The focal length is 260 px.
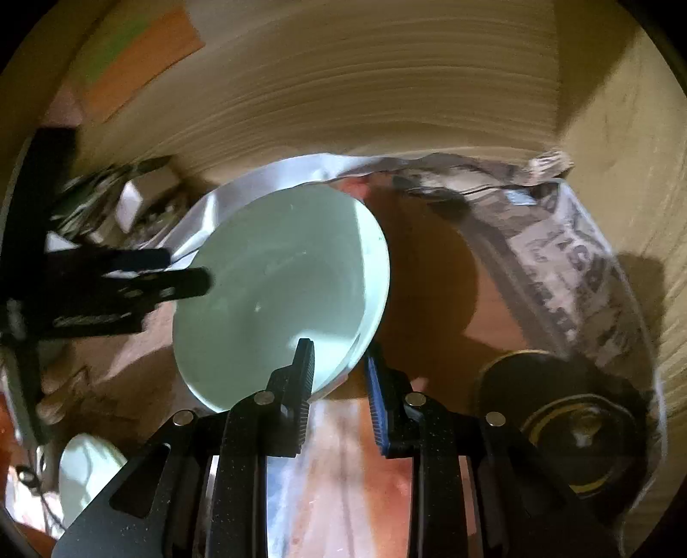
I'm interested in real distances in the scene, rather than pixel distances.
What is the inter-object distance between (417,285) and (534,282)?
0.086 meters

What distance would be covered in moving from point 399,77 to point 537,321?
0.212 meters

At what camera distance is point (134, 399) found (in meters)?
0.166

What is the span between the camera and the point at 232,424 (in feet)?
0.210

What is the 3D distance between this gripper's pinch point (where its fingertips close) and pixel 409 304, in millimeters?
63

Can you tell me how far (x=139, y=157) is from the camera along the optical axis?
26.0cm

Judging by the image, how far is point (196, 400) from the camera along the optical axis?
15.7 centimetres

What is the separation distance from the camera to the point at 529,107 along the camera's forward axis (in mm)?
146

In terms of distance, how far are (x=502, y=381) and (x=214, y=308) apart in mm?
183

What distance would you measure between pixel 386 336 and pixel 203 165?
0.284 meters

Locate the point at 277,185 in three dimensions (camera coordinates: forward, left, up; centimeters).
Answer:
(26.9, 6.3, 10.7)

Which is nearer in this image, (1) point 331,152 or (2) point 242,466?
(2) point 242,466

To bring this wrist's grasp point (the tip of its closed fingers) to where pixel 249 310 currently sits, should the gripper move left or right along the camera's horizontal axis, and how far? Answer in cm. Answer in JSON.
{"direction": "left", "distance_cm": 6.2}

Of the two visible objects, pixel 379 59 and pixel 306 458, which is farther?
pixel 379 59

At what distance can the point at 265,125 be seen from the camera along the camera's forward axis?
0.225 metres

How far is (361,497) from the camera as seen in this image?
0.099 m

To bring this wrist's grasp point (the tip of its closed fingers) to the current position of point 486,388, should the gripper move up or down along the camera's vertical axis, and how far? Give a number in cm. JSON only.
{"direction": "down", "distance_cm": 1.9}

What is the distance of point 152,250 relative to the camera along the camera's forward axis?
0.601ft

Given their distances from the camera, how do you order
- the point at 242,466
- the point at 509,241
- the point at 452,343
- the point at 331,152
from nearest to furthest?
the point at 242,466 → the point at 452,343 → the point at 509,241 → the point at 331,152

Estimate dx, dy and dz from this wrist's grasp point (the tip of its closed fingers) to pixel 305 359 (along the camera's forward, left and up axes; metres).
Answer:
(-0.025, 0.013, 0.006)

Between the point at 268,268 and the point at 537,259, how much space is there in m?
0.202

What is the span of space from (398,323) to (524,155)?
0.681 ft

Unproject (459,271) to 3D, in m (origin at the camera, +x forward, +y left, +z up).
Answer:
(0.169, -0.085, 0.009)

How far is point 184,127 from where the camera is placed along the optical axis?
0.746ft

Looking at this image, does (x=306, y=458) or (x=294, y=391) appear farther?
(x=306, y=458)

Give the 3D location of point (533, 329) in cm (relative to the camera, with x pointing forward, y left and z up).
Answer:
(12.7, -12.0, -2.8)

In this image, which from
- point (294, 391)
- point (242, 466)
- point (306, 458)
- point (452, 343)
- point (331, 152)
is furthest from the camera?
point (331, 152)
